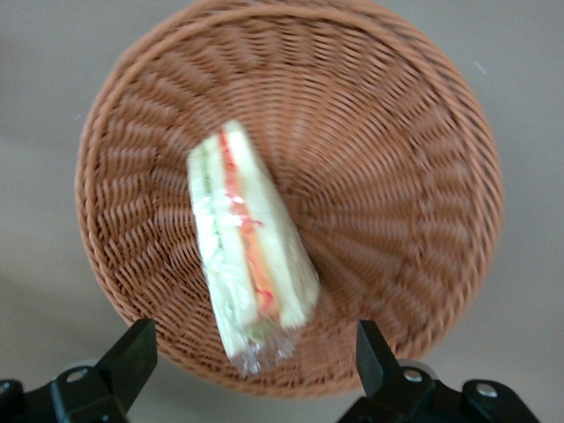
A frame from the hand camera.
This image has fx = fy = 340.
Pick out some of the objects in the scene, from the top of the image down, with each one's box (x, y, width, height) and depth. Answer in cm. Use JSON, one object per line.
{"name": "brown wicker basket", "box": [76, 0, 426, 397], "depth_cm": 25.8}
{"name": "wrapped sandwich", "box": [188, 121, 131, 254], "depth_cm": 18.2}

